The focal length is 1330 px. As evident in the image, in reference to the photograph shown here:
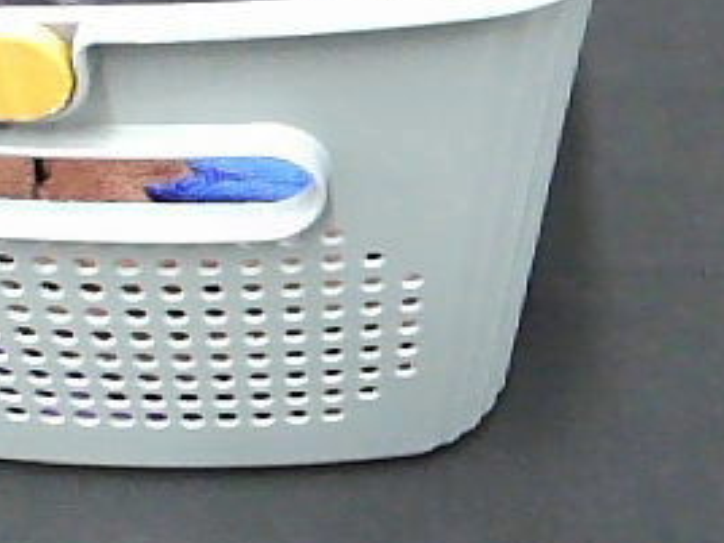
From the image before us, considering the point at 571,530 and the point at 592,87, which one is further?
the point at 592,87

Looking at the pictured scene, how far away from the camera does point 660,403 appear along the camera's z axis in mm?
437

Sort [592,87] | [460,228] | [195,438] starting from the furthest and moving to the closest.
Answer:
[592,87] → [195,438] → [460,228]

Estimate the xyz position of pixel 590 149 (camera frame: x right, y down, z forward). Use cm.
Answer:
(8.8, -4.7, 51.4)

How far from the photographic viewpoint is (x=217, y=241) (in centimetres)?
31.4

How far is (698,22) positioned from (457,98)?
306 mm

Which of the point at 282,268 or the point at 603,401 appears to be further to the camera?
the point at 603,401

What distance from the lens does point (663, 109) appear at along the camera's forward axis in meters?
0.53

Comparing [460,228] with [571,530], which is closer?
[460,228]

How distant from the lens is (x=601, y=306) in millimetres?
463

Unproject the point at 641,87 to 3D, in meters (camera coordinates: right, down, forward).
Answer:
(0.112, -0.074, 0.536)

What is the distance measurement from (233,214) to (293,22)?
63 mm

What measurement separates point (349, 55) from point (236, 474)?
183mm

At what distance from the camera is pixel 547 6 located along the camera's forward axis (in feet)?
0.88

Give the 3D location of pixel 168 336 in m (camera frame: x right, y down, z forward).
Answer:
(-0.051, 0.017, 0.351)

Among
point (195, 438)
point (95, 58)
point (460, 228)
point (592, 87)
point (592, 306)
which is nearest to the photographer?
point (95, 58)

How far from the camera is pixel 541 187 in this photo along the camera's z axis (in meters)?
0.34

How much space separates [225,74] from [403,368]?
127 millimetres

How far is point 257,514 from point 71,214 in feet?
0.44

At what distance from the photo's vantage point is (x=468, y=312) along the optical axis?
0.36 meters

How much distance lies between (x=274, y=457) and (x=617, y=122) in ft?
0.68

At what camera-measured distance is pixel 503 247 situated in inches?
13.63

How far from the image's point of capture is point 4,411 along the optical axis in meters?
0.39
